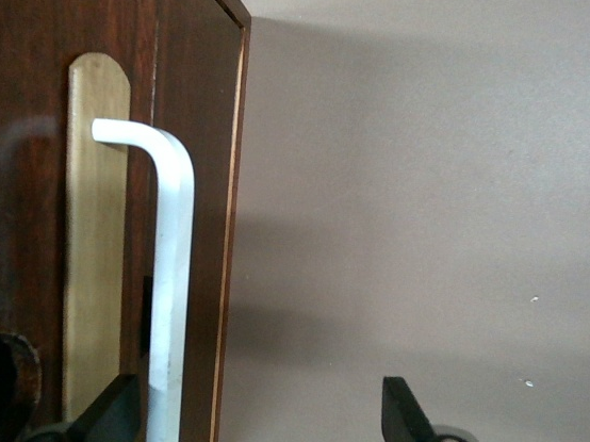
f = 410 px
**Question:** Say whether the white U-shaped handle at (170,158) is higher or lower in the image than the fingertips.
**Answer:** Higher.

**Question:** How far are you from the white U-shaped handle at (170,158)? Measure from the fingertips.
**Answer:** 9.9 cm.

